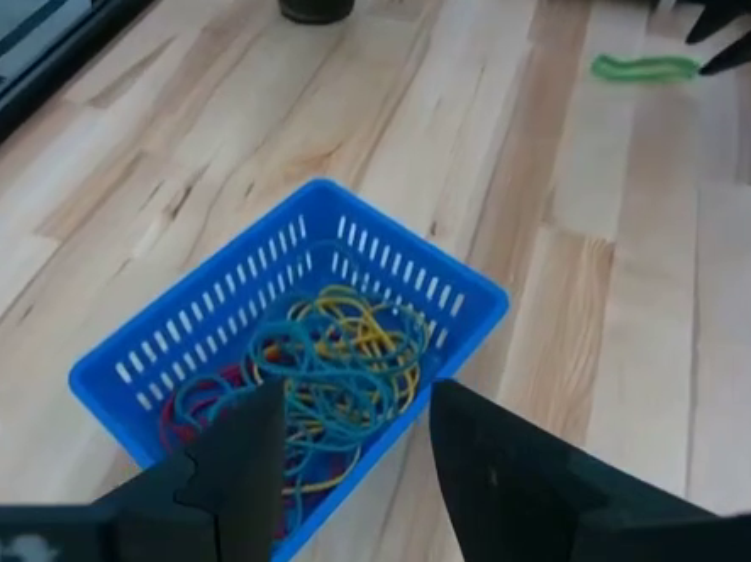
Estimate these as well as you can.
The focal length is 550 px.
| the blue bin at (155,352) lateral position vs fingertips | 8.1 cm to the left. |
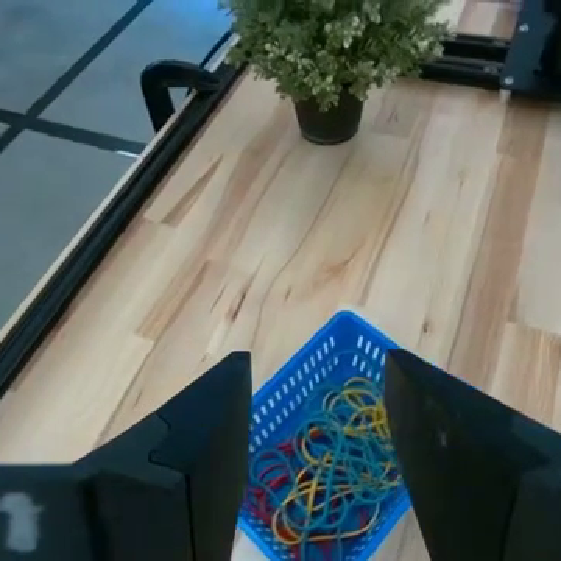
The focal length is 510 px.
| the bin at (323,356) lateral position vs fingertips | 2.3 cm to the right. |
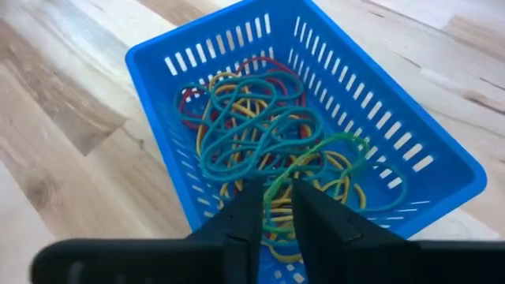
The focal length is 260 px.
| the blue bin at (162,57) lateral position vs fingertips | 6.6 cm to the left. |
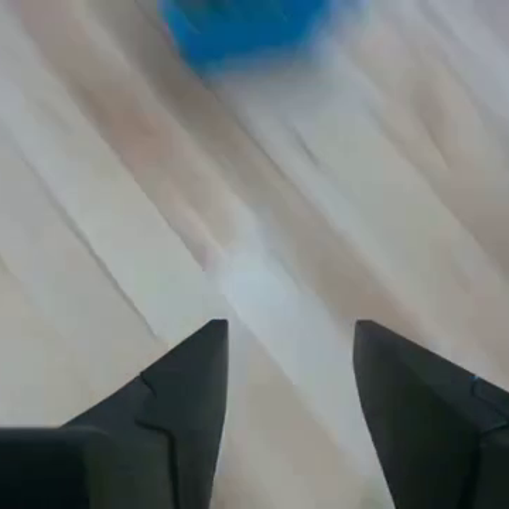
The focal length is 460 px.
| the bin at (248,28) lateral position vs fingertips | 1.2 cm to the left. |
